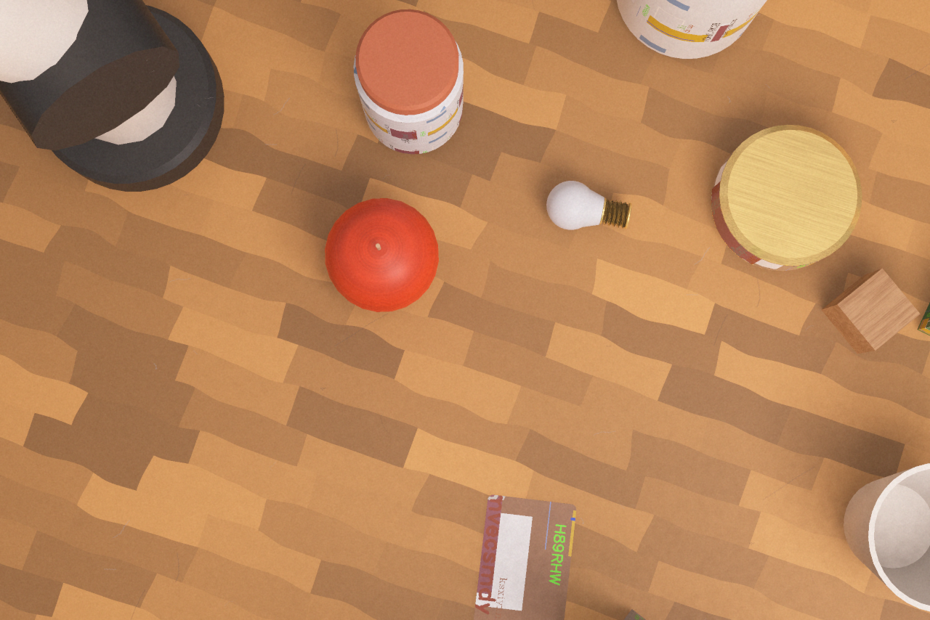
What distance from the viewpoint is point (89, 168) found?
77.8 cm

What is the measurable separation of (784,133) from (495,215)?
0.18 meters

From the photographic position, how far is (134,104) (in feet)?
2.23

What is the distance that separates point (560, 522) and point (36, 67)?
1.307ft

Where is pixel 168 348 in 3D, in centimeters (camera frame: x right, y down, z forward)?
(-18.1, 2.4, 80.4)

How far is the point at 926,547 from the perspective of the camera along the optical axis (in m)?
0.79

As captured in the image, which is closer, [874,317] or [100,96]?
[100,96]

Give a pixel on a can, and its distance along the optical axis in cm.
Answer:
(786, 197), 77.9 cm

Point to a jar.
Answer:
(410,80)

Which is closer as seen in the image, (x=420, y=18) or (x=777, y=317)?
(x=420, y=18)

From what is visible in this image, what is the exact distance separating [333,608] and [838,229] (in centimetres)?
37.6

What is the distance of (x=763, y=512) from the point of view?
79.7 centimetres

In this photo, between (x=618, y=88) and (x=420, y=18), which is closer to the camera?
(x=420, y=18)

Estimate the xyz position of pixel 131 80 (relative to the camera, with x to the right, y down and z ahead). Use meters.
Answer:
(-0.165, -0.113, 0.650)

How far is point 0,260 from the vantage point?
80.9 centimetres

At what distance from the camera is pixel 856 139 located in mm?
818

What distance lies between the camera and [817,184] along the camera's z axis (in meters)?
0.78

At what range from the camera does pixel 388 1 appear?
824 millimetres

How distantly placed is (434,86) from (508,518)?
0.871ft
